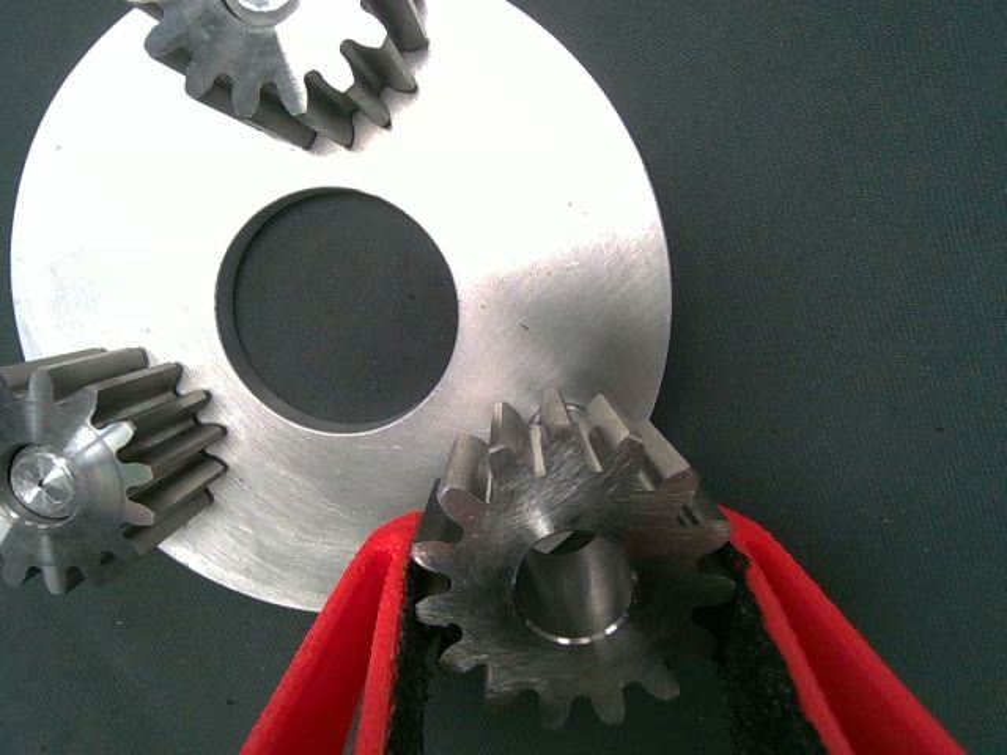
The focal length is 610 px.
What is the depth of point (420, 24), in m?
0.105
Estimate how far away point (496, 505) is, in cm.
7.4
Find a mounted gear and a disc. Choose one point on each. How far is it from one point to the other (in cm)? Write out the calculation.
Mounted gear: pixel (288, 66), depth ≈ 8.9 cm
Disc: pixel (509, 156), depth ≈ 11.6 cm
Gap across the image ≈ 3.3 cm
Depth gap = 11.6 − 8.9 = 2.7 cm
Distance = √(gap across the image² + depth gap²) = √(3.3² + 2.7²) = 4.3 cm
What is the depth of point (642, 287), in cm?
12.1
